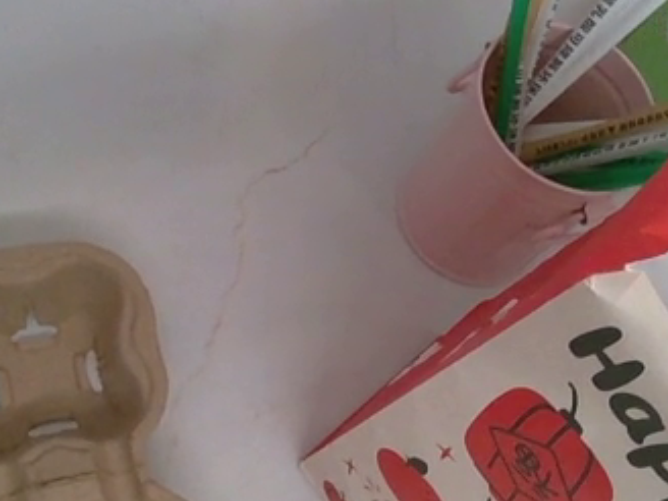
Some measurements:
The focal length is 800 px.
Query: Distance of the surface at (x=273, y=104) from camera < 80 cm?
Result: yes
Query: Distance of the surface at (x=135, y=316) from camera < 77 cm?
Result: yes
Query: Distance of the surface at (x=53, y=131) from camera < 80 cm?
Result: yes
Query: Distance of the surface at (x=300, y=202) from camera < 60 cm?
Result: yes
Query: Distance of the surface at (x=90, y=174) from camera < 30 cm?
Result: no
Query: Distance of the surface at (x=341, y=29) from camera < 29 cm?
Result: no
